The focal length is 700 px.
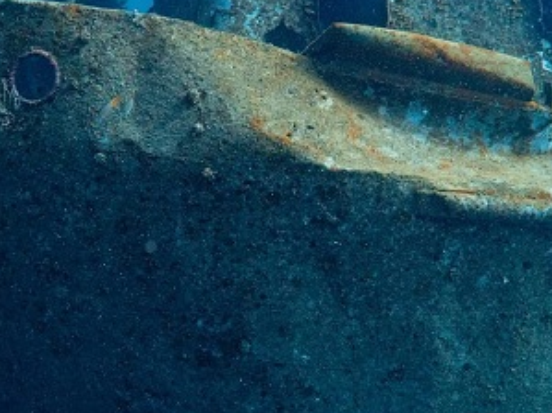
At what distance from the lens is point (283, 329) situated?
412cm

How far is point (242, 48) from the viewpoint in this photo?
419 cm

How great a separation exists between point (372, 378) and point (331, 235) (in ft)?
3.07

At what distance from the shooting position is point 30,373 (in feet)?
14.8

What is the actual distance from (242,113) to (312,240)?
829mm

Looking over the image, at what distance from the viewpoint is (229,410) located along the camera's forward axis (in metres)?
4.26

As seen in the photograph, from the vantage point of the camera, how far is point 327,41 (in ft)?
14.5

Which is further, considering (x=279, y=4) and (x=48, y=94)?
(x=279, y=4)

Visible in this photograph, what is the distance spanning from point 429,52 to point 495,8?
2.52 m

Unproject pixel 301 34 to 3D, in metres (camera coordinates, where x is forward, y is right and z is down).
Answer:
(6.48, 0.25, -1.61)

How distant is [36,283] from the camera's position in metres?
4.22

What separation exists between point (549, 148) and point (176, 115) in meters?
2.63

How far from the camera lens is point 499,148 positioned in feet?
15.3

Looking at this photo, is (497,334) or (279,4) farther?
(279,4)

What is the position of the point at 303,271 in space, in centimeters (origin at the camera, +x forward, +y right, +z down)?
(406, 17, 37)

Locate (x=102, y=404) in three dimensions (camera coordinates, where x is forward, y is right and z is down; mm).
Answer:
(4403, -1056, 1216)

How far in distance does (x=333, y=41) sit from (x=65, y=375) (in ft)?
8.72

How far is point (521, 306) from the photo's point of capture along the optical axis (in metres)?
4.37

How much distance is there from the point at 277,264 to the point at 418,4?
3.37m

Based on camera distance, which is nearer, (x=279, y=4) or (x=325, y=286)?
(x=325, y=286)

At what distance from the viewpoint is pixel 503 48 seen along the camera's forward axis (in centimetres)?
645
